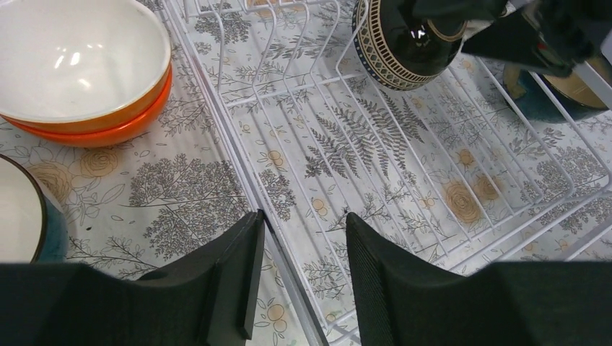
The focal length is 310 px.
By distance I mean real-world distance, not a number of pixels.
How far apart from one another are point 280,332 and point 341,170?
148 millimetres

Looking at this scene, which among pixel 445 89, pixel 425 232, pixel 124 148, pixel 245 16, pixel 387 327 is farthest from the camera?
pixel 445 89

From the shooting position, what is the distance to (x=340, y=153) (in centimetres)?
30.2

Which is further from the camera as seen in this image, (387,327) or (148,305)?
(387,327)

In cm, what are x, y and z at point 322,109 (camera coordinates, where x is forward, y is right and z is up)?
(31.9, 1.5, 6.8)

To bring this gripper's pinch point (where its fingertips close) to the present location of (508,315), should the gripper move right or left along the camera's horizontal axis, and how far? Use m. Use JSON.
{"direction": "right", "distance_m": 0.024}

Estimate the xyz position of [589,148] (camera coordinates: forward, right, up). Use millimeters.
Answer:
(381, 351, 34)

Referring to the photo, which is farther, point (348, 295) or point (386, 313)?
point (348, 295)

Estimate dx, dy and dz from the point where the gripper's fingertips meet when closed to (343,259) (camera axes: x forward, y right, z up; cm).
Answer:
(11.1, 3.2, -5.1)

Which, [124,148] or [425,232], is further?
[425,232]

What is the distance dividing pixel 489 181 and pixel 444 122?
0.080 m

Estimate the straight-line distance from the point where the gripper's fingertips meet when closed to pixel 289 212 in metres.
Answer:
0.118

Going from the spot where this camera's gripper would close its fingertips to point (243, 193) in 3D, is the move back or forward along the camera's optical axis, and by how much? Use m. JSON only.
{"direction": "forward", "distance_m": 0.113}

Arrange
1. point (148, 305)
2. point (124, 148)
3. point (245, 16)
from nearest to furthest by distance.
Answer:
point (148, 305) → point (124, 148) → point (245, 16)

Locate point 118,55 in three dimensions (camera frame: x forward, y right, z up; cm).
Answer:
(24.1, -14.8, 9.5)

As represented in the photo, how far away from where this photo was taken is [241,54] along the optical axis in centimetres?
32.4

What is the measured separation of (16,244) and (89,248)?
4.3cm

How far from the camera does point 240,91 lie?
304 millimetres

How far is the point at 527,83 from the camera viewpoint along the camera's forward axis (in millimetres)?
333

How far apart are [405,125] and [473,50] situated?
0.308ft

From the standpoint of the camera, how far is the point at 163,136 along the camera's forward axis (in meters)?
0.267

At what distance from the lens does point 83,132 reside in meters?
0.191

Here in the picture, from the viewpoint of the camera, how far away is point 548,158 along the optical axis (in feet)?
1.213

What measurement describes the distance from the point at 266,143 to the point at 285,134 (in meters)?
0.021

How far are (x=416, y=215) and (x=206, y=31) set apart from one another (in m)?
0.286

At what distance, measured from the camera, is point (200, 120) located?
0.281 m

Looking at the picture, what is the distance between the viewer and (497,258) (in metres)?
0.296
